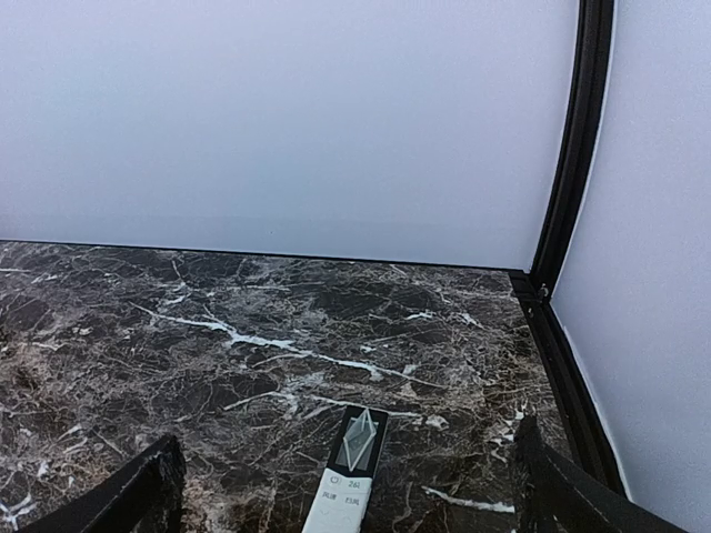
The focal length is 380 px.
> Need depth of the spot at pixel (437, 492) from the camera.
21.1 centimetres
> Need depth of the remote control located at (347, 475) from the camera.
20.0 centimetres
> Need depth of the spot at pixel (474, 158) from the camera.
40.5 centimetres
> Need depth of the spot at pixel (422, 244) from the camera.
47.1 centimetres
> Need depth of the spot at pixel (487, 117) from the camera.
37.9 centimetres
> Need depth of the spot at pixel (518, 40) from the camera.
32.8 centimetres
